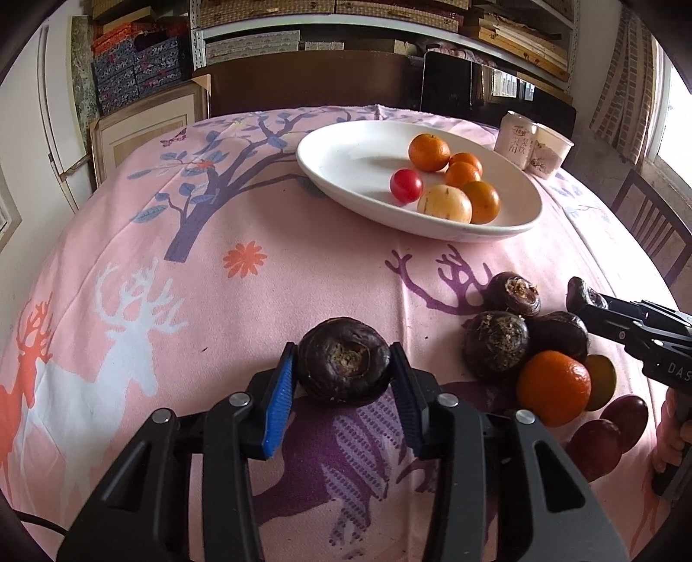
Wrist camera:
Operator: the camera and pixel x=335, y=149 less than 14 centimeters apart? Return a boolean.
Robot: false
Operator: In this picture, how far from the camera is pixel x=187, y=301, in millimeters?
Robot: I'd say 151 millimeters.
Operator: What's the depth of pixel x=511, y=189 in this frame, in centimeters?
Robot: Pixel x=511, y=189 sits about 24.2 centimeters away.
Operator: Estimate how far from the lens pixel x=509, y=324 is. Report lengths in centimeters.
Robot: I'd estimate 12.1 centimeters.
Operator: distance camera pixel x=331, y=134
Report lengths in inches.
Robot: That's 10.9 inches.
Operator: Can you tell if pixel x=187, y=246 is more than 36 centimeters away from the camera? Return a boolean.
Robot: false
